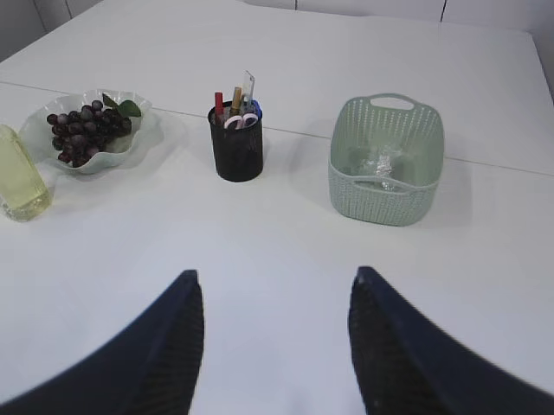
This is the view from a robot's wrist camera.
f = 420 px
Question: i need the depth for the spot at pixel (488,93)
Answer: 85.6 centimeters

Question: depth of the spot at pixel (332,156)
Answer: 62.1 centimeters

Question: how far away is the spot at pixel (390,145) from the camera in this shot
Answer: 71.2 centimeters

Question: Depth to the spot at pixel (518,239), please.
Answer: 59.1 centimeters

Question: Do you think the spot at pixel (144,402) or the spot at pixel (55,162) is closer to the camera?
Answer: the spot at pixel (144,402)

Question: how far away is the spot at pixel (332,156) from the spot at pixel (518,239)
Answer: 27.8 centimeters

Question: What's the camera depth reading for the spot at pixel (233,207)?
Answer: 64.5 centimeters

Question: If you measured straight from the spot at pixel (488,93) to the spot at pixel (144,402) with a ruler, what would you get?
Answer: 93.0 centimeters

